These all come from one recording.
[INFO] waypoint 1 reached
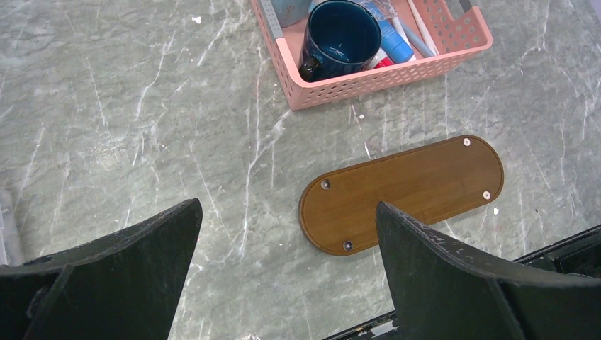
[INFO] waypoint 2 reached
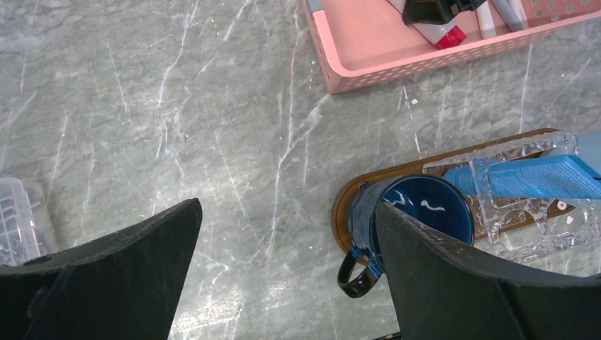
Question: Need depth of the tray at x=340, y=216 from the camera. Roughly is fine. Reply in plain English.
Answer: From where the picture was taken, the tray at x=340, y=216 is about 316 mm away.

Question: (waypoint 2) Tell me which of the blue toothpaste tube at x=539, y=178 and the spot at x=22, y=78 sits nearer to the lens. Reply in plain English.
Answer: Measured from the camera, the closer of the blue toothpaste tube at x=539, y=178 and the spot at x=22, y=78 is the blue toothpaste tube at x=539, y=178.

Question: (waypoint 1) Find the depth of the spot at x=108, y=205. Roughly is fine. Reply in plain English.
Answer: The distance between the lens and the spot at x=108, y=205 is 333 mm.

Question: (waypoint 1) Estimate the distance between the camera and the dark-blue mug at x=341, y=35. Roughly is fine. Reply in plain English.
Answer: The z-distance from the camera to the dark-blue mug at x=341, y=35 is 407 mm.

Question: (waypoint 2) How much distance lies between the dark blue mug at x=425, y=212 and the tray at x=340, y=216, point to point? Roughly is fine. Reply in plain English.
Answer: The direct distance between the dark blue mug at x=425, y=212 and the tray at x=340, y=216 works out to 82 mm.

